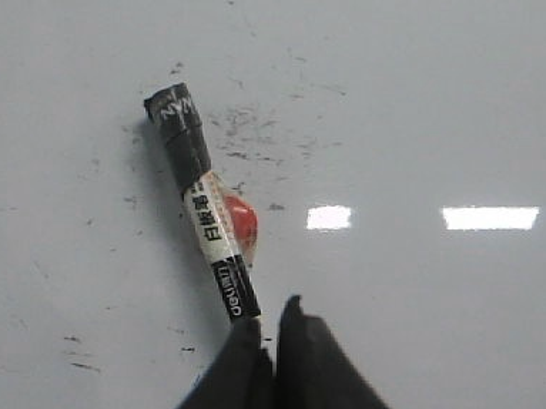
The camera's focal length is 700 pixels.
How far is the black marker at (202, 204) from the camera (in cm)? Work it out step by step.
Physical span ≈ 1.7 cm
Edges: (187, 211), (223, 197)
Span in the image = sqrt((223 - 187)^2 + (211 - 197)^2) = 39 px
Distance from the camera = focal length * physical span / span in the image = 700 * 1.7 / 39 = 30.5 cm
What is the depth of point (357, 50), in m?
0.343
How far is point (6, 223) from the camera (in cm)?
32.9
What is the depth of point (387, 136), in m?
0.339
